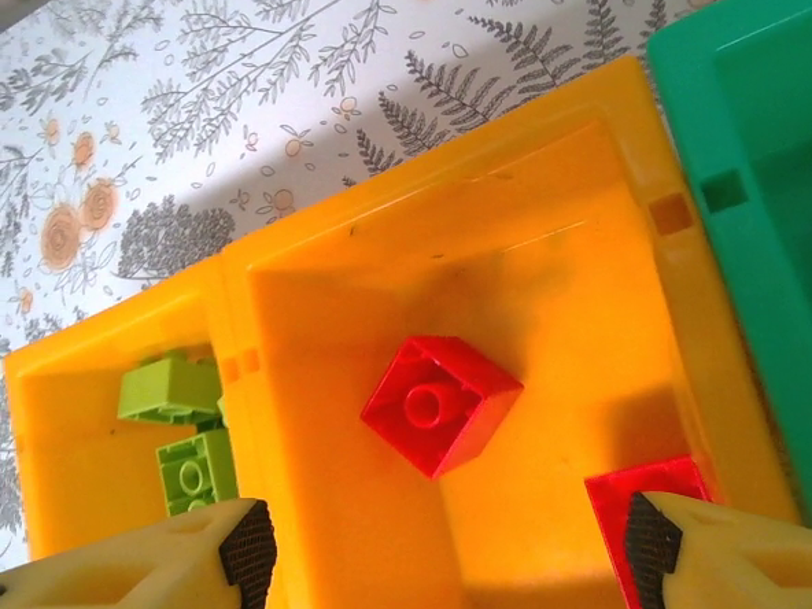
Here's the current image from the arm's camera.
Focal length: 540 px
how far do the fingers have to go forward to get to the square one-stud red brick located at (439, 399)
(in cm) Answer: Around 6.7 centimeters to go.
